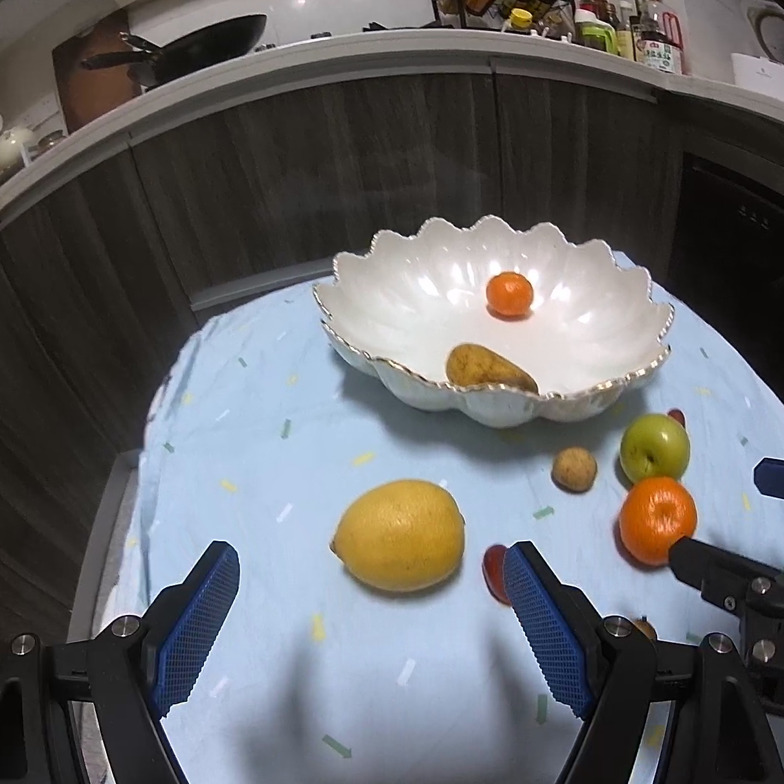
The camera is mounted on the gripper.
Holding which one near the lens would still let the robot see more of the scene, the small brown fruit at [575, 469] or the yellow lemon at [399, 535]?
the small brown fruit
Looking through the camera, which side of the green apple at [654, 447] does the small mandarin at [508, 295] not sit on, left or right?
right
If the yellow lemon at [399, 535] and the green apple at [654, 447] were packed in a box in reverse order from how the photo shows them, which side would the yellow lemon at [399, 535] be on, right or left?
right
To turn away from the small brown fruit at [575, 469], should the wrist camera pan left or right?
left
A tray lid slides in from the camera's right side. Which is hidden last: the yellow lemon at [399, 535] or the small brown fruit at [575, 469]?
the yellow lemon
